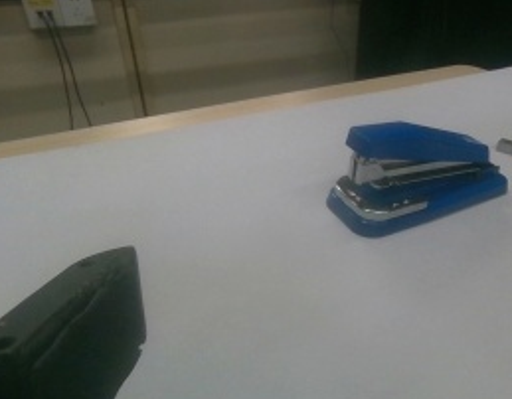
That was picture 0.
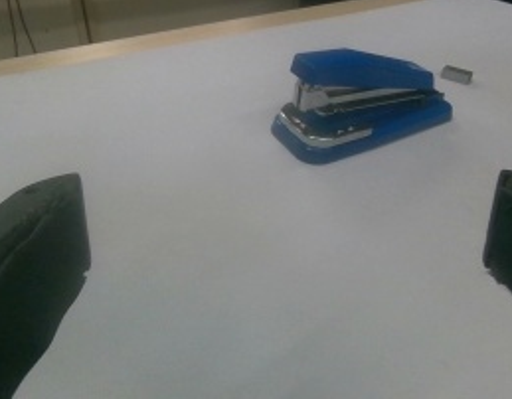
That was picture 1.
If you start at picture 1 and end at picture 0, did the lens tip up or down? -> up
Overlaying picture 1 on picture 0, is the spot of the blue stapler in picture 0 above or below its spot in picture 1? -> below
